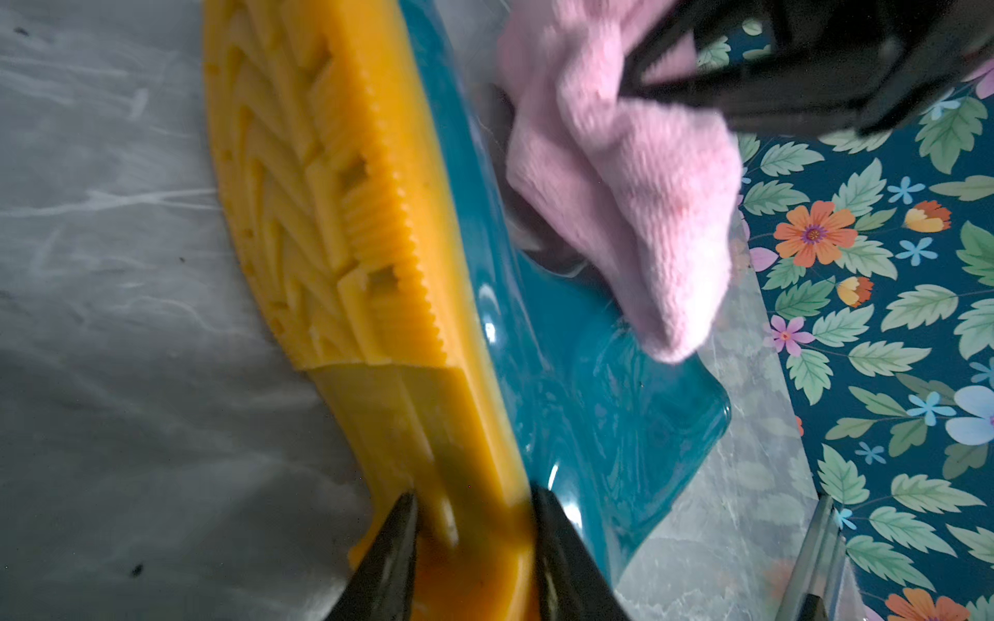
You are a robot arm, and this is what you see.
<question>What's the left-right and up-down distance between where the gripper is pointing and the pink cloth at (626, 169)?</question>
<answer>5 centimeters to the right and 8 centimeters up to line up with the pink cloth at (626, 169).</answer>
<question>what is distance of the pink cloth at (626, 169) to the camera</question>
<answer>The pink cloth at (626, 169) sits about 12 centimeters away.</answer>
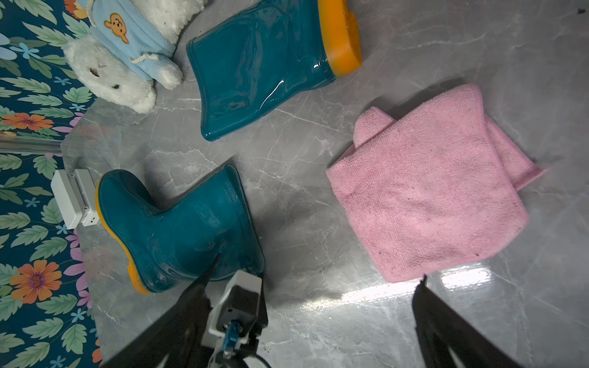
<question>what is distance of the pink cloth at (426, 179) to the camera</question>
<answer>The pink cloth sits about 22 centimeters away.</answer>
